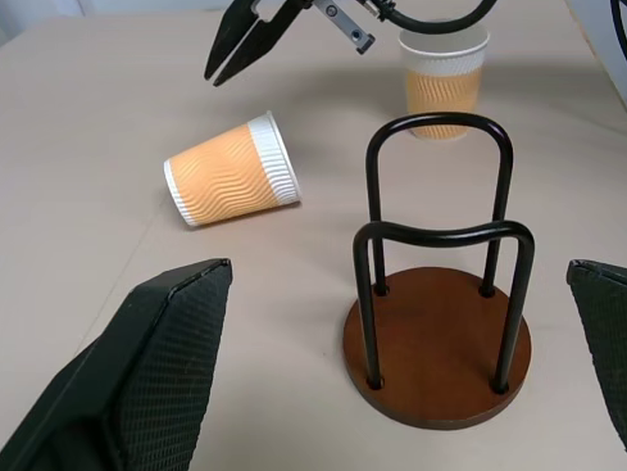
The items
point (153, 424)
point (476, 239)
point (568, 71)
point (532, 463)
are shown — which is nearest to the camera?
point (153, 424)

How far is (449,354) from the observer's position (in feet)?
0.84

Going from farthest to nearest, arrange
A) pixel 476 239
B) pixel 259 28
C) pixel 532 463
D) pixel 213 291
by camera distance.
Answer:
1. pixel 259 28
2. pixel 532 463
3. pixel 476 239
4. pixel 213 291

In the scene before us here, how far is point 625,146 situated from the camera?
380mm

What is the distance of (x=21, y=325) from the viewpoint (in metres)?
0.34

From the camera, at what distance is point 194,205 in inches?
13.95

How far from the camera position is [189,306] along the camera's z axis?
0.267 ft

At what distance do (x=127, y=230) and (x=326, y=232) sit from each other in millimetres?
156

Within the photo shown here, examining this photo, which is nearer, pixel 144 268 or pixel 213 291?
pixel 213 291

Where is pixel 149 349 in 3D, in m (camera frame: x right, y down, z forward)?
(-0.022, 0.015, 0.068)

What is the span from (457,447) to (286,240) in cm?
17.8

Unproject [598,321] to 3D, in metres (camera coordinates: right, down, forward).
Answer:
(0.052, 0.016, 0.089)

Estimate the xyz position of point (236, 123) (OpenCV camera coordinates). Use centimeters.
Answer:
(-7.1, -10.4, 47.4)

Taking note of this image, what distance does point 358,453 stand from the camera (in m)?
0.24

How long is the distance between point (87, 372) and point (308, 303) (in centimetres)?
25.2

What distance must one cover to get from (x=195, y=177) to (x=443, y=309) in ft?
0.61

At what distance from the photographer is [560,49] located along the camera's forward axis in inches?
19.97

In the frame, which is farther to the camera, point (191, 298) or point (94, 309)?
point (94, 309)

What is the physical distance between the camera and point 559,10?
1.877ft

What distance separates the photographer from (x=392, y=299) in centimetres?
28.7

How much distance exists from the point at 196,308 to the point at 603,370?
0.237 ft

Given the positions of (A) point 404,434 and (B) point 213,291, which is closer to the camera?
(B) point 213,291

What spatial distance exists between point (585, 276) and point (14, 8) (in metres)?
1.06
